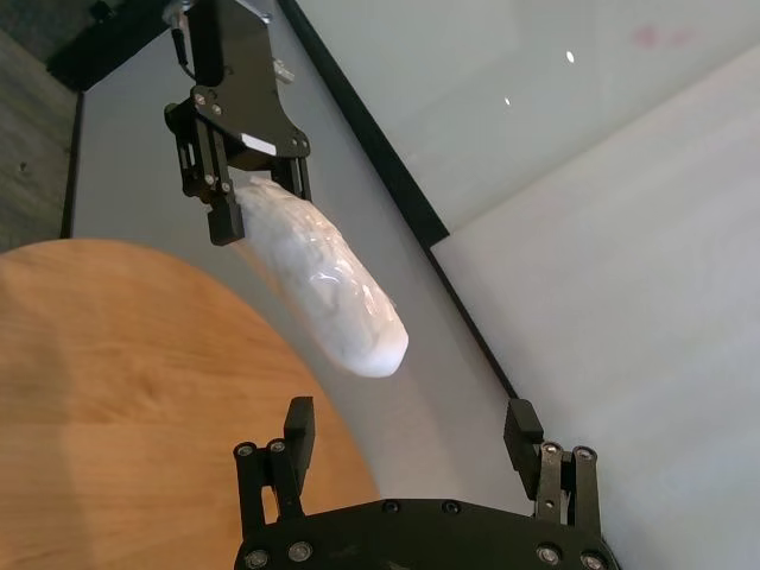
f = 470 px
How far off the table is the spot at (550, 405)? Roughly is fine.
28cm
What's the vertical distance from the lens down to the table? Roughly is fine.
27cm
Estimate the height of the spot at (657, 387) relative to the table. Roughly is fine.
41cm
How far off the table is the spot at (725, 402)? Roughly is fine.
46cm
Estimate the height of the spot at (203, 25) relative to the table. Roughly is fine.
22cm
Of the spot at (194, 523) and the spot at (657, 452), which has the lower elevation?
the spot at (194, 523)
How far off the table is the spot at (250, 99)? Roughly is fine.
22cm
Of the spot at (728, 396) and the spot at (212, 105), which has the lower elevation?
the spot at (212, 105)
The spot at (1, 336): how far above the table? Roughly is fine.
0cm
